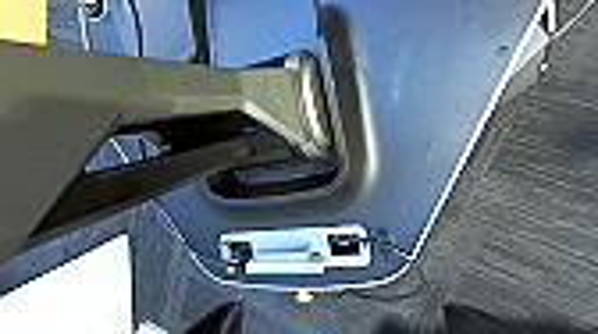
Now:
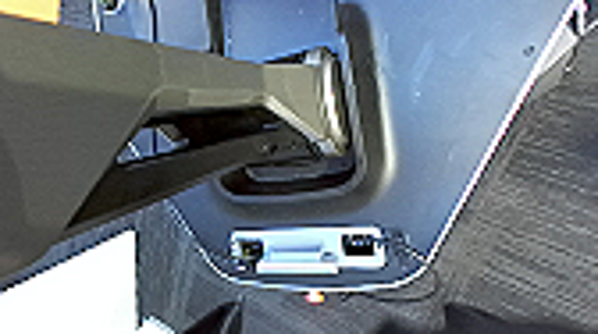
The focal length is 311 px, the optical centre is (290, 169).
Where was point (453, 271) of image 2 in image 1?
[443, 268]
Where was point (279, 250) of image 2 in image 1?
[268, 251]
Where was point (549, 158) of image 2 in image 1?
[535, 154]
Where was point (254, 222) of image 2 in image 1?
[242, 224]
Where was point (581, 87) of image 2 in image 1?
[560, 83]
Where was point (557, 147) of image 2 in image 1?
[542, 143]
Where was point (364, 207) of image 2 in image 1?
[349, 207]
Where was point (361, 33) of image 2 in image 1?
[340, 37]
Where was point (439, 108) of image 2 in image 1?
[418, 107]
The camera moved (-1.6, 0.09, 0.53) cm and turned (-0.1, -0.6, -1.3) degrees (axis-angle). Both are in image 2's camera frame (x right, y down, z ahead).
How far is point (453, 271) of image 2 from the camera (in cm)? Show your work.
Match in image 1: (443, 268)
Lens distortion: small
Corrected for the turn = (443, 268) rotated by (0.1, 0.6, 1.3) degrees = (445, 271)
Shift in x = 445 − 453 = -8 px, too small to triangulate
Depth ≈ 71.8 cm
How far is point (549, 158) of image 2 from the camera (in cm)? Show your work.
Match in image 1: (535, 154)
Lens distortion: small
Corrected for the turn = (535, 154) rotated by (0.1, 0.6, 1.3) degrees = (541, 159)
Shift in x = 541 − 549 = -8 px, too small to triangulate
Depth ≈ 62.0 cm
